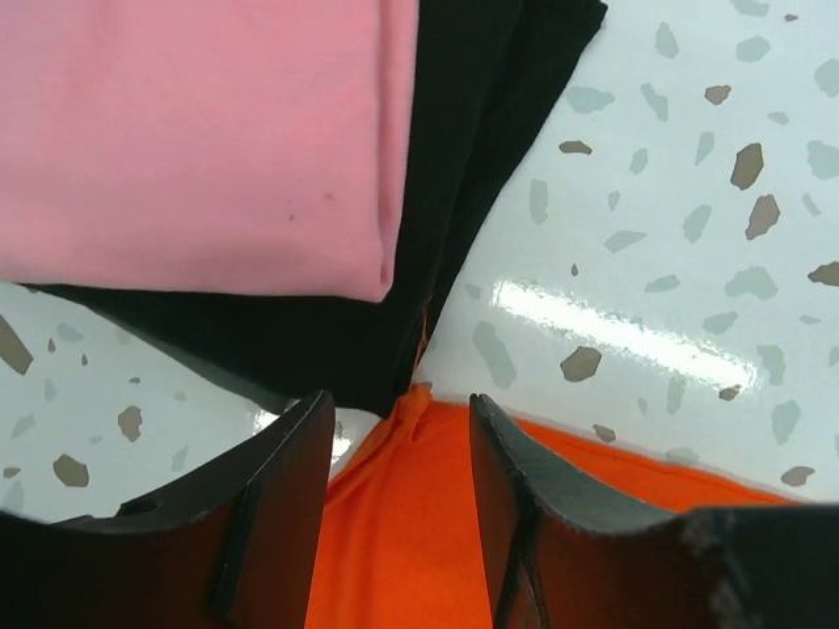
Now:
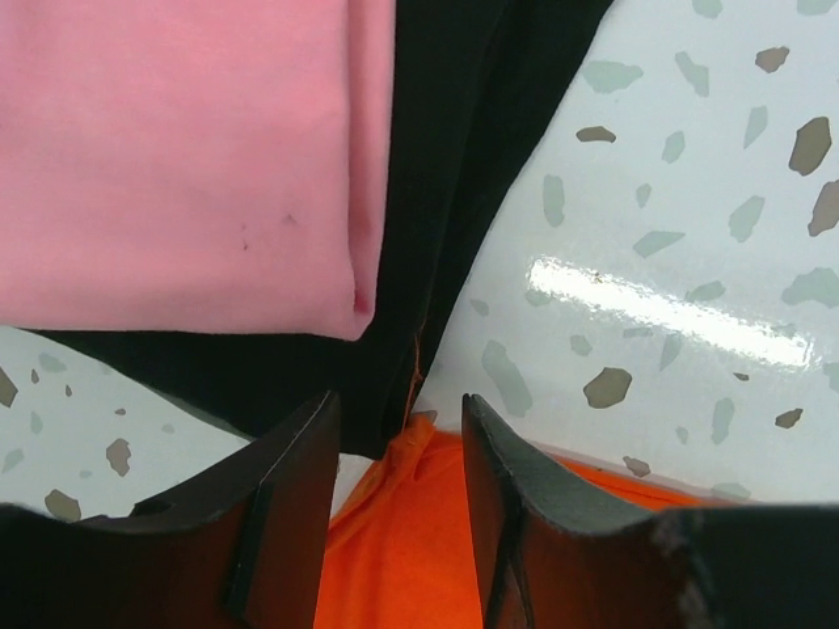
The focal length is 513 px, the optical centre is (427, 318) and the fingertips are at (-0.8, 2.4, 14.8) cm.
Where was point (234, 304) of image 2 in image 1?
[275, 268]
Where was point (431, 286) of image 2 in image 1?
[437, 266]
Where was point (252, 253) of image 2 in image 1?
[296, 224]
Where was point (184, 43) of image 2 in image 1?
[240, 47]
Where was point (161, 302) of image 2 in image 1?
[209, 264]
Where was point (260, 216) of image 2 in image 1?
[302, 193]
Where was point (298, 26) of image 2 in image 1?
[339, 39]
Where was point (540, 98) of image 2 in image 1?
[529, 115]
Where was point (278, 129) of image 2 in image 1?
[320, 121]
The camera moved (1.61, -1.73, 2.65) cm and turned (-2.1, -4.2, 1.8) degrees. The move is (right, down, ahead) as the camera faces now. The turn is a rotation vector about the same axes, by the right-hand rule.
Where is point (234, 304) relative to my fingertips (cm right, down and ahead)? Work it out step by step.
Same point in image 1: (275, 268)
Lens distortion: small
With the camera's turn undone = (275, 268) rotated by (2.1, 4.2, -1.8) degrees = (313, 254)
Parallax in x = 313 - 234 = 79 px
Pixels from centre = 313 - 427 = -114 px
Depth = (focal length * move right - pixels from centre * move ahead) / parallax = (513 * 1.61 - (-114) * 2.65) / 79 = (825.93 - (-302.1)) / 79 = 1128.03 / 79 = 14.3 cm
Right of the camera = (x - centre x) * depth / focal length = (234 - 427) * 14.3 / 513 = -5.4 cm
Down from the camera = (y - centre y) * depth / focal length = (304 - 318) * 14.3 / 513 = -0.4 cm
From the fingertips = (right, down, depth) - fingertips = (-5.4, -0.4, 14.3) - (-0.8, 2.4, 14.8) = (-4.6, -2.8, -0.5) cm
Is that point where the fingertips would close? no
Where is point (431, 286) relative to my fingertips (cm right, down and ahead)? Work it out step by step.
Same point in image 1: (437, 266)
Lens distortion: small
With the camera's turn undone = (437, 266) rotated by (2.1, 4.2, -1.8) degrees = (473, 246)
Parallax in x = 473 - 431 = 42 px
Pixels from centre = 473 - 427 = 46 px
Depth = (focal length * move right - pixels from centre * move ahead) / parallax = (513 * 1.61 - 46 * 2.65) / 42 = (825.93 - 121.9) / 42 = 704.03 / 42 = 16.8 cm
Right of the camera = (x - centre x) * depth / focal length = (431 - 427) * 16.8 / 513 = 0.1 cm
Down from the camera = (y - centre y) * depth / focal length = (286 - 318) * 16.8 / 513 = -1.0 cm
From the fingertips = (right, down, depth) - fingertips = (0.1, -1.0, 16.8) - (-0.8, 2.4, 14.8) = (0.9, -3.4, 2.0) cm
Is that point where the fingertips would close? no
